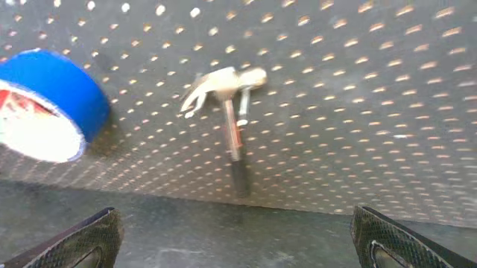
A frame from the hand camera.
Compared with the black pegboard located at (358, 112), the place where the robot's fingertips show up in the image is lower.
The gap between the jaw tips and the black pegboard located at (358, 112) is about 17.5 cm.
